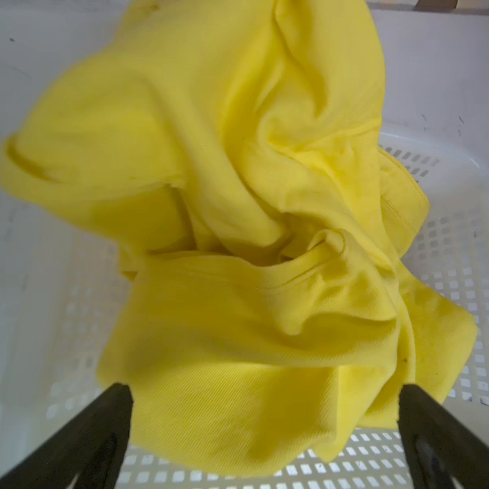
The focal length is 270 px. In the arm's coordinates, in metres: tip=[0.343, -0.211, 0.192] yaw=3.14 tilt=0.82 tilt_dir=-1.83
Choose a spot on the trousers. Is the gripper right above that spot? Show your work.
Trousers: pixel (248, 237)
Where the gripper would land: (236, 375)
Gap right in the image ≈ 0.008 m
Gap up in the image ≈ 0.080 m
Image right, in the arm's axes = (cos(yaw), sin(yaw)) = (cos(3.14), sin(3.14)) = (-1.000, 0.002)
Image up, in the arm's axes = (-sin(yaw), cos(yaw)) = (-0.002, -1.000)
Move = gap right · image right + gap up · image up = 0.008 · (-1.000, 0.002) + 0.080 · (-0.002, -1.000) = (-0.008, -0.080) m
Goal = tip + move = (0.343, -0.211) + (-0.008, -0.080) = (0.335, -0.291) m
Length of the move = √((-0.008)² + (-0.080)²) = 0.080 m
Lined up (within 0.02 m)? 0.080 ≥ 0.02, so no
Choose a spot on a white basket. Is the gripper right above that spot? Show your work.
White basket: pixel (468, 263)
Where the gripper would land: (236, 375)
Gap right in the image ≈ 0.229 m
Gap up in the image ≈ 0.082 m
Image right, in the arm's axes = (cos(yaw), sin(yaw)) = (cos(3.14), sin(3.14)) = (-1.000, 0.002)
Image up, in the arm's axes = (-sin(yaw), cos(yaw)) = (-0.002, -1.000)
Move = gap right · image right + gap up · image up = 0.229 · (-1.000, 0.002) + 0.082 · (-0.002, -1.000) = (-0.229, -0.082) m
Goal = tip + move = (0.343, -0.211) + (-0.229, -0.082) = (0.114, -0.293) m
Length of the move = √((-0.229)² + (-0.082)²) = 0.243 m
Lined up (within 0.02 m)? 0.243 ≥ 0.02, so no
